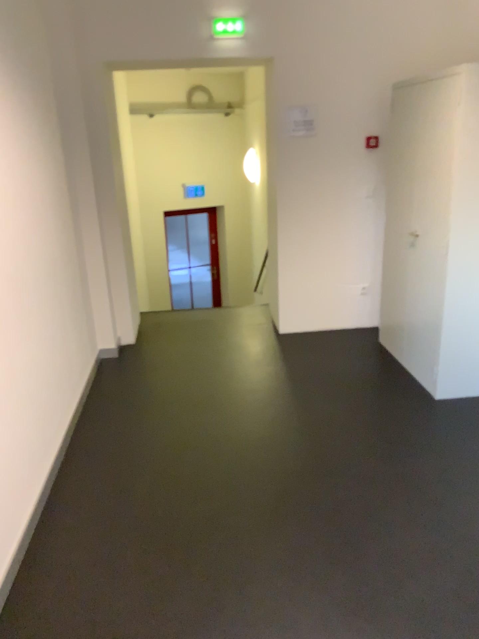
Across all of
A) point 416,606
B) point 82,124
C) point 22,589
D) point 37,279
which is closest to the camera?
point 416,606

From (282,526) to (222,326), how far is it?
2.66 m

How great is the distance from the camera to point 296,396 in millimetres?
3361

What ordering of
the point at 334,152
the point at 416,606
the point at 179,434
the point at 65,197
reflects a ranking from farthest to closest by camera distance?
the point at 334,152 > the point at 65,197 > the point at 179,434 > the point at 416,606

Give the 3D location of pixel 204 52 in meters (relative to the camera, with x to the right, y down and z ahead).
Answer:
(-0.24, -1.86, 3.74)

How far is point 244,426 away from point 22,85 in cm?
213

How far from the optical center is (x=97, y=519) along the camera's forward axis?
7.56 ft

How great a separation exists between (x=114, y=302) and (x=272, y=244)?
135 centimetres

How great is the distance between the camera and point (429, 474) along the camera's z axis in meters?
2.53

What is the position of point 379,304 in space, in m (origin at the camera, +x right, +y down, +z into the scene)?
(1.16, -0.07, 4.30)

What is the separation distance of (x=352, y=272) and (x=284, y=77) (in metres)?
1.61

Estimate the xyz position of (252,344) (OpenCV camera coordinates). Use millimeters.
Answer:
(111, 262, 4273)

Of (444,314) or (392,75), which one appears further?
(392,75)

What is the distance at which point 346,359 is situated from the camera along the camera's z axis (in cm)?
389

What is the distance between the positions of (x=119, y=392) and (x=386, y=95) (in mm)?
2936

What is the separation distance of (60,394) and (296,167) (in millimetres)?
2454

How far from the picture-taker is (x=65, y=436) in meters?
2.86

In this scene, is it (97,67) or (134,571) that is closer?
(134,571)

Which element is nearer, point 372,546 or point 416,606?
point 416,606

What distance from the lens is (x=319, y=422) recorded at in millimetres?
3049

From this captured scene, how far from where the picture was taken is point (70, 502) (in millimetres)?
2418

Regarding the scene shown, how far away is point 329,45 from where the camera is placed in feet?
12.5

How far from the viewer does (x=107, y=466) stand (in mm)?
2680
